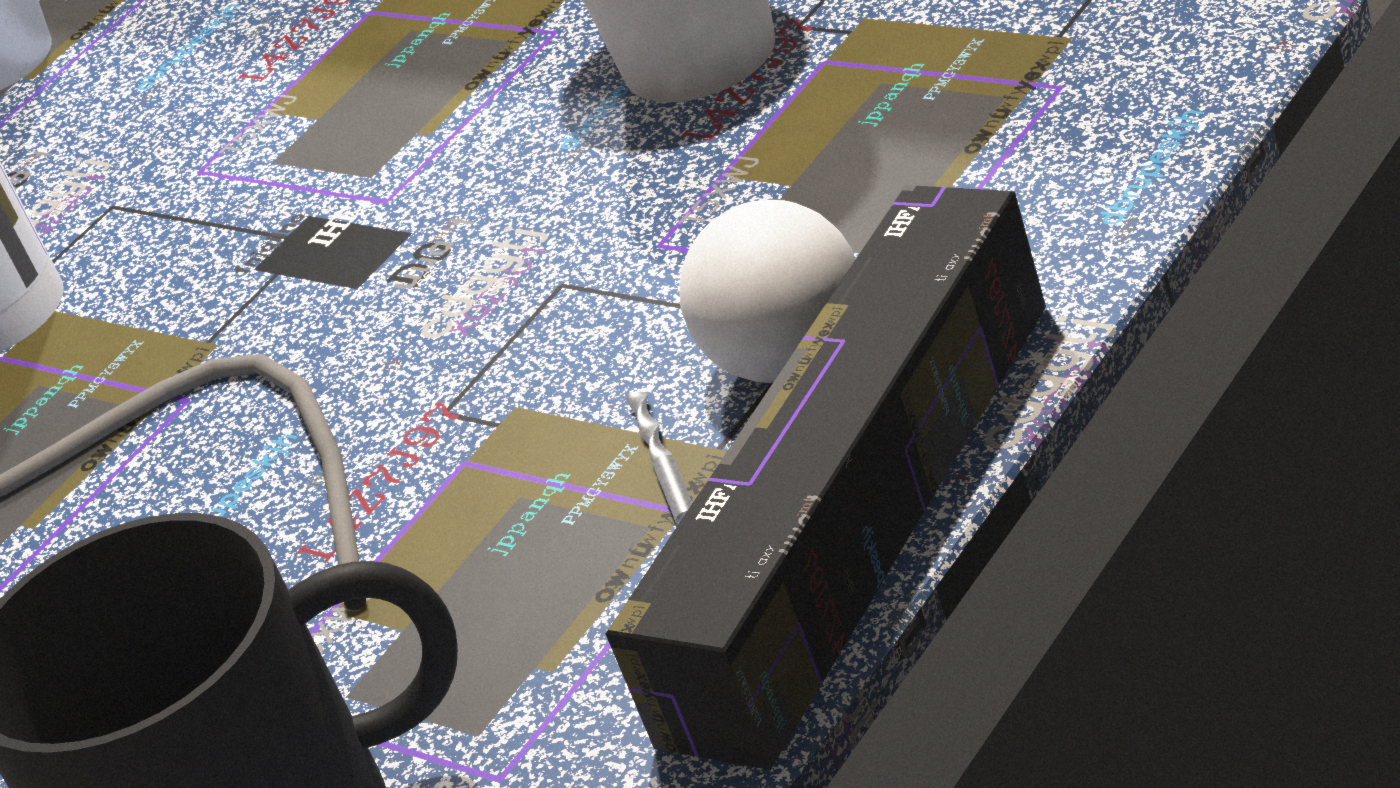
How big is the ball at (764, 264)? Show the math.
Real span ≈ 5.5 cm
Endpoints: (705, 354), (803, 206)
Span in the image = √((803 − 705)² + (354 − 206)²) = 178 px
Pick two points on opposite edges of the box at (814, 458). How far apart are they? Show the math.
Real span ≈ 5.9 cm
Endpoints: (749, 419), (918, 520)
Span in the image = √((918 − 749)² + (520 − 419)²) = 197 px
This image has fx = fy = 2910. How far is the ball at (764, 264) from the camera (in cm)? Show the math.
Distance = focal length × real span ÷ span in the image = 2910 × 5.5 ÷ 178 = 89.9 cm
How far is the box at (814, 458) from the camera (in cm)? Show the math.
Distance = focal length × real span ÷ span in the image = 2910 × 5.9 ÷ 197 = 87.2 cm
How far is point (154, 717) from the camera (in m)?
0.737
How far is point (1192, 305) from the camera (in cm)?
53.1
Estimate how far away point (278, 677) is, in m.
0.760
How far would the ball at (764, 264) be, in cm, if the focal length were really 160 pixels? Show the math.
Distance = focal length × real span ÷ span in the image = 160 × 5.5 ÷ 178 = 4.9 cm
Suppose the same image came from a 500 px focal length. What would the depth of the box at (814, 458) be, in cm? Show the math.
Distance = focal length × real span ÷ span in the image = 500 × 5.9 ÷ 197 = 15.0 cm
